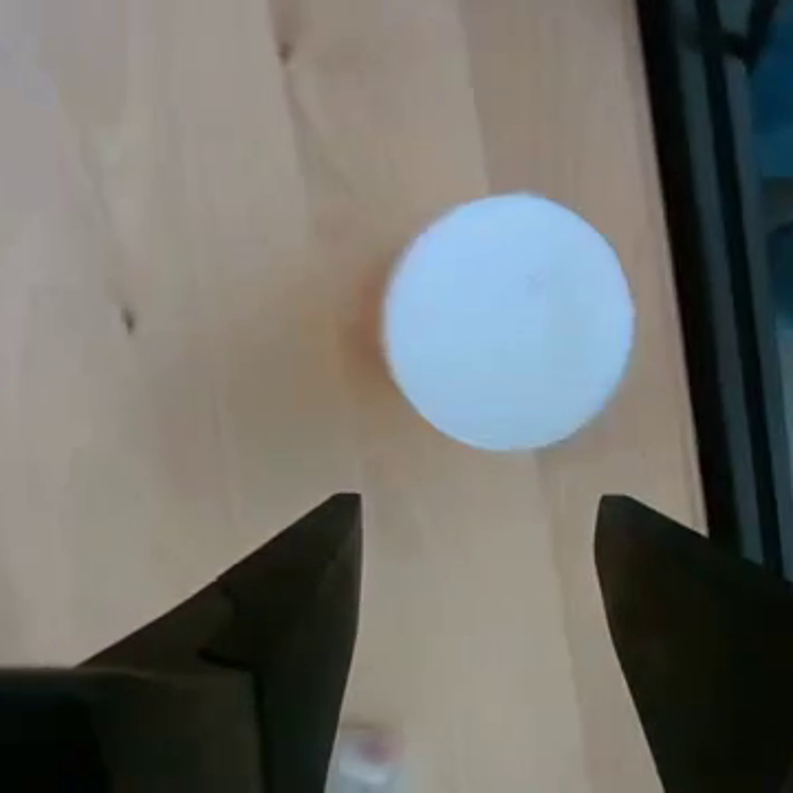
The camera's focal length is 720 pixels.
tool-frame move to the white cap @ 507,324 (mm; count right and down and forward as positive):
(+5, -26, +23)
